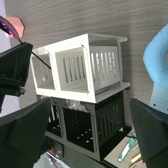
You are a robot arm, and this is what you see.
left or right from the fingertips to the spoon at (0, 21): left
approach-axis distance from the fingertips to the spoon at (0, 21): 5.9 inches
